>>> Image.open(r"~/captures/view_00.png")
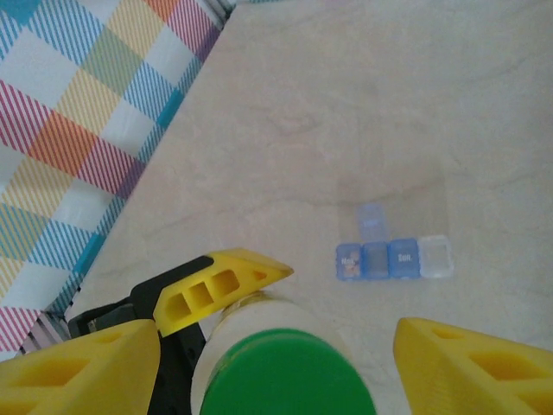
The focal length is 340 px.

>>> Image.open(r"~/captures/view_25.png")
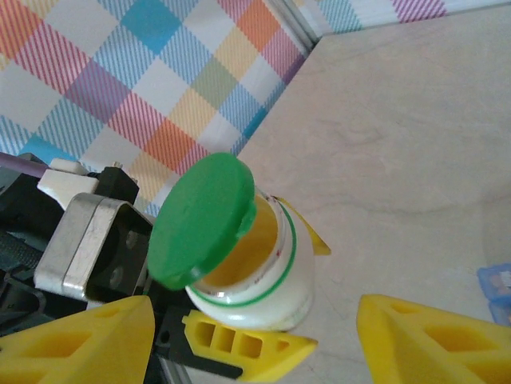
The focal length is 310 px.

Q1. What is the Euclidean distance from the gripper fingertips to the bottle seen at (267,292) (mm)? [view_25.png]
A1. About 9 mm.

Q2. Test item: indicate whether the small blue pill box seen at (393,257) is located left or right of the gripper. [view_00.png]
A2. Right.

